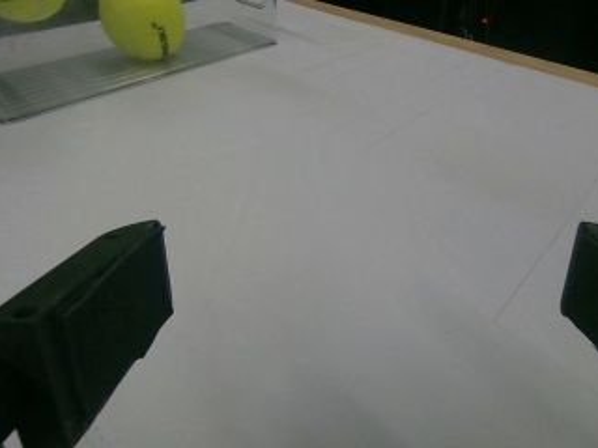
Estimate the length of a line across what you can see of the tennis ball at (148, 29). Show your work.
Actual span ≈ 5.8 cm
Edges: (105, 29), (184, 29)
Span in the image = 184 - 105 = 79 px
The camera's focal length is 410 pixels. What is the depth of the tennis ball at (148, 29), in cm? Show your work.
Depth = focal length * actual span / span in the image = 410 * 5.8 / 79 = 30.1 cm
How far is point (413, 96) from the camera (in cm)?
31.8
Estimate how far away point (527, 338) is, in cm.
15.5
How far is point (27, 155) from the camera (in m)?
0.24
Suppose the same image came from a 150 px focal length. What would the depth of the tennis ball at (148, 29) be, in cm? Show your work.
Depth = focal length * actual span / span in the image = 150 * 5.8 / 79 = 11.0 cm
